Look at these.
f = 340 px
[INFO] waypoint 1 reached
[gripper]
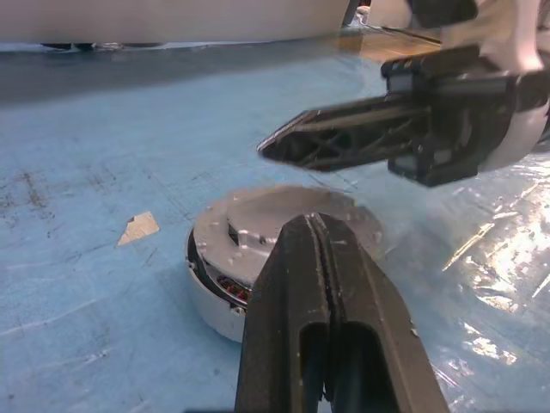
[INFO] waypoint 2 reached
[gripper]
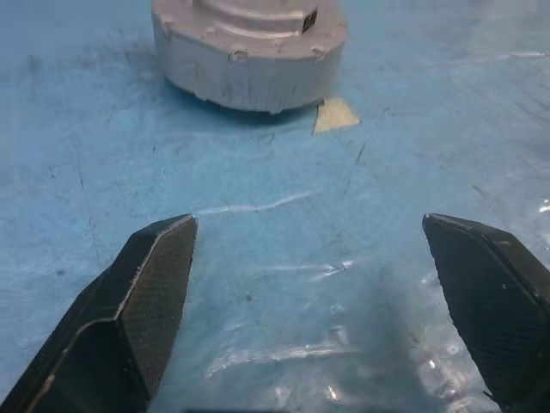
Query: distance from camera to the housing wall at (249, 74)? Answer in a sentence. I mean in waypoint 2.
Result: It's about 5.5 inches away.
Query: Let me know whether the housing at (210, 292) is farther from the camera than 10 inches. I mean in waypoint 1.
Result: No
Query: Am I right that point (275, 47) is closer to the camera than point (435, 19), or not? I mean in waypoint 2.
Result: Yes
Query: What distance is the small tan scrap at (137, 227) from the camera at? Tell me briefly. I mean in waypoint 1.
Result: Close to 8.9 inches.
